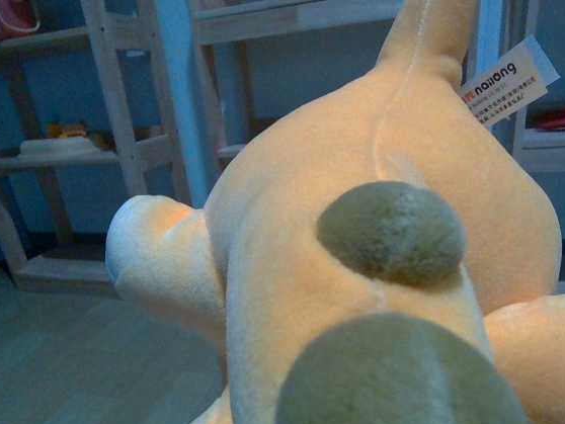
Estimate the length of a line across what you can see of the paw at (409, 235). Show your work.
True size ≈ 2.3 cm
Edges: (322, 213), (464, 249)
Size in pixels = √((464 - 322)² + (249 - 213)²) = 146 px
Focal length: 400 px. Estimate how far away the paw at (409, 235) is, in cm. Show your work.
Distance = focal length × true size / size in pixels = 400 × 2.3 / 146 = 6.3 cm
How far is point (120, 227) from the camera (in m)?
0.14
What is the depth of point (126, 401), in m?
0.92
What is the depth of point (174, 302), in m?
0.12
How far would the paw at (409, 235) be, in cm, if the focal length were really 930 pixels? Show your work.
Distance = focal length × true size / size in pixels = 930 × 2.3 / 146 = 14.7 cm
